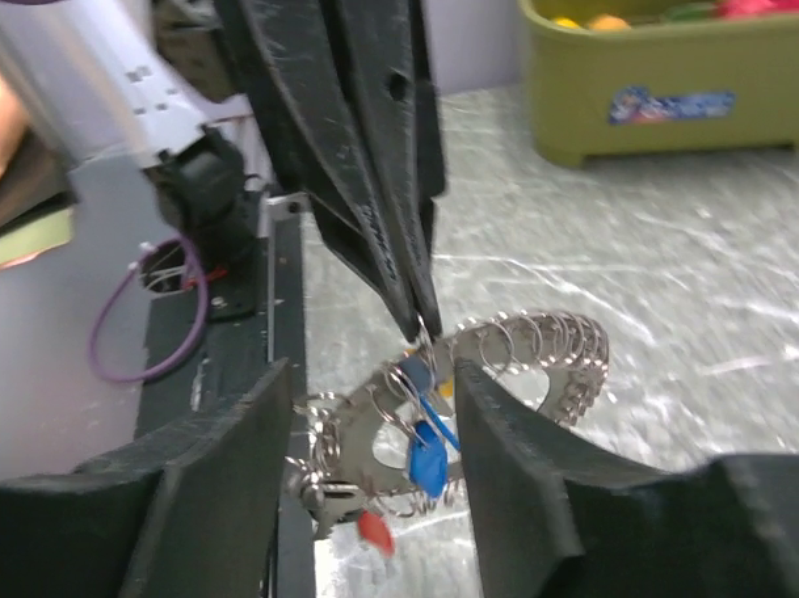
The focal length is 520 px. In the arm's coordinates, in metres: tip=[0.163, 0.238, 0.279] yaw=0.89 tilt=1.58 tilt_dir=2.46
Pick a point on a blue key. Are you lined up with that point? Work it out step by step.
Blue key: pixel (425, 454)
Spot straight below the gripper: (427, 586)
Offset right in the image ≈ 0.013 m
Offset up in the image ≈ -0.005 m, ignoring height (the point only appears above the landing spot because of the viewpoint)
Image right, in the arm's axes = (cos(yaw), sin(yaw)) = (cos(0.89), sin(0.89)) = (0.629, 0.777)
Image up, in the arm's axes = (-sin(yaw), cos(yaw)) = (-0.777, 0.629)
Move = offset right × image right + offset up × image up = 0.013 × (0.629, 0.777) + (-0.005) × (-0.777, 0.629) = (0.012, 0.007) m
Goal = tip + move = (0.163, 0.238) + (0.012, 0.007) = (0.175, 0.245) m
Length of the move = √(0.012² + 0.007²) = 0.014 m
Lined up (within 0.02 m)? 0.014 < 0.02, so yes
